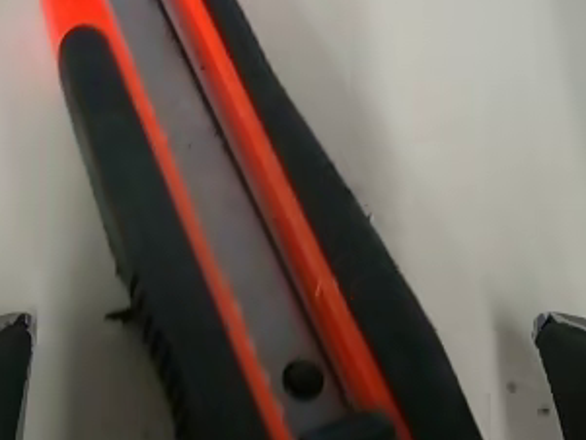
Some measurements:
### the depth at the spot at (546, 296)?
11.5 cm

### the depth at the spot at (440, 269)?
11.4 cm

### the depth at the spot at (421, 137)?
12.3 cm

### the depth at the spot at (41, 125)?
11.6 cm

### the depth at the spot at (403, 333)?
9.1 cm

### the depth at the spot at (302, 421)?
8.6 cm

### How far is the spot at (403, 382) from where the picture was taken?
8.7 cm

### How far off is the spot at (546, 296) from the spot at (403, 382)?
3.7 cm

